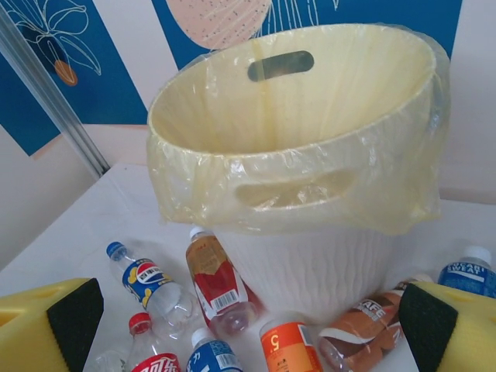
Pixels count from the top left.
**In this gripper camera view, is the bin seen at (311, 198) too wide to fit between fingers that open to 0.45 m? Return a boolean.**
False

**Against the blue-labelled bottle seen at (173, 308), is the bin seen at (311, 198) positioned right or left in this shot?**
Right

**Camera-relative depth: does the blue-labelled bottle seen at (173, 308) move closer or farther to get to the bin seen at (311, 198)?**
Closer

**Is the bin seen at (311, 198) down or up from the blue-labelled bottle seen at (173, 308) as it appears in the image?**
Up

